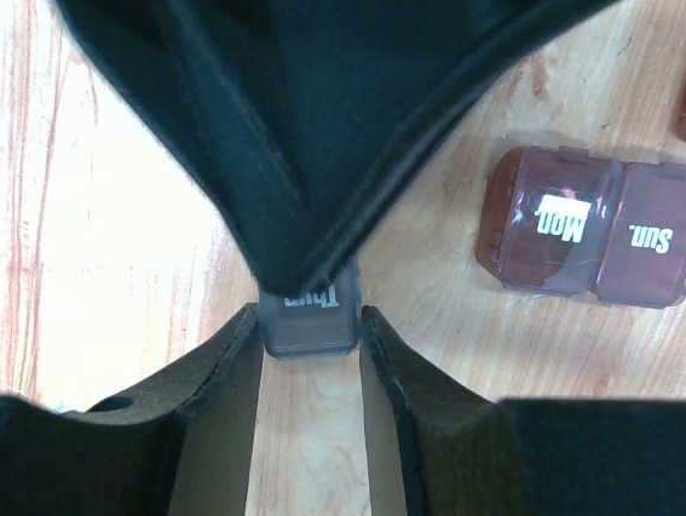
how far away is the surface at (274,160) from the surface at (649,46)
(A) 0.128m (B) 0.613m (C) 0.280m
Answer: A
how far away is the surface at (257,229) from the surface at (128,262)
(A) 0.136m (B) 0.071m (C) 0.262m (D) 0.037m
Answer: B
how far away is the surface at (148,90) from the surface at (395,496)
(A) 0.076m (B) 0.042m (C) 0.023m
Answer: A
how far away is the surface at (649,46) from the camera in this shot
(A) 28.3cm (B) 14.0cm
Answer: B
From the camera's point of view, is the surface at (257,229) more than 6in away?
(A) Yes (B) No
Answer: B
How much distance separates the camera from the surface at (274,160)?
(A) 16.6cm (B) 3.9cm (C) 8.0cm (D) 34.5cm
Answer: C
